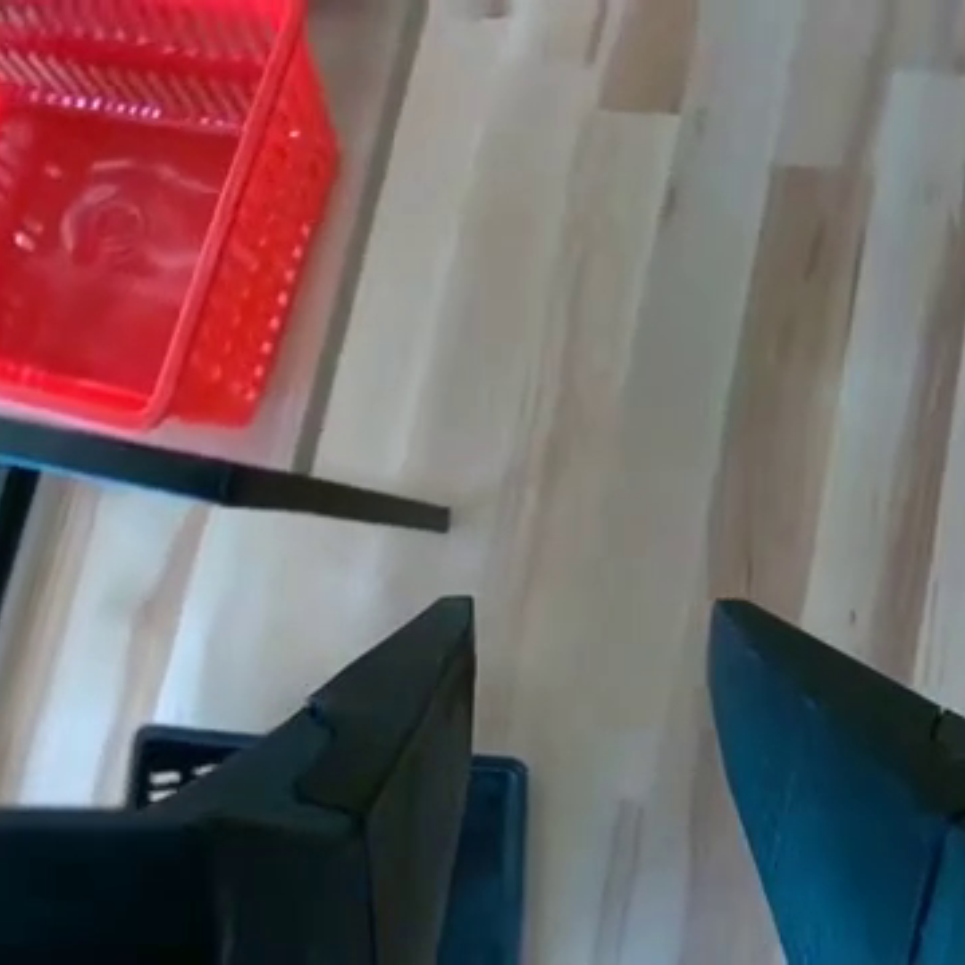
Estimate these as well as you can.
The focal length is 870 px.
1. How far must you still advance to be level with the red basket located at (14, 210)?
Roughly 188 mm
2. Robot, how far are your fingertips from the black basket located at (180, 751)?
Roughly 283 mm
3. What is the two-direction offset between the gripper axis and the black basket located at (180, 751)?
Left 147 mm; down 156 mm
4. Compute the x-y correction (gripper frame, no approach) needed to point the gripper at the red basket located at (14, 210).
Left 173 mm; up 46 mm
